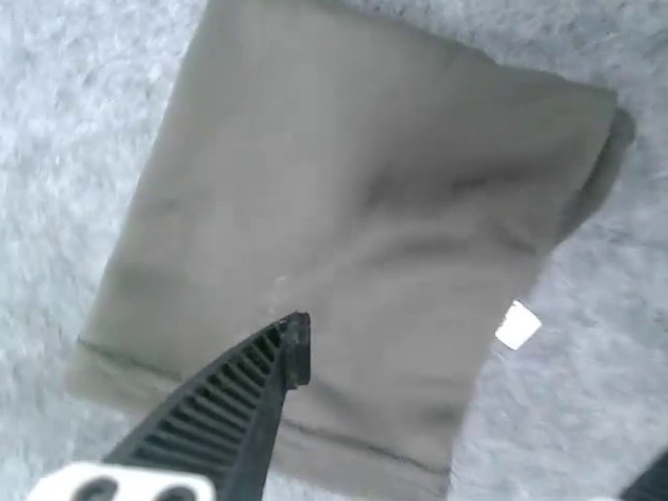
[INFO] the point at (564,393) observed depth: 7.0 inches
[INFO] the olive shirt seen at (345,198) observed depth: 7.3 inches
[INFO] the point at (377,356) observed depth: 7.6 inches
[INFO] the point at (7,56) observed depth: 8.4 inches
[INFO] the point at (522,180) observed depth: 6.7 inches
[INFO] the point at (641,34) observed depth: 6.2 inches
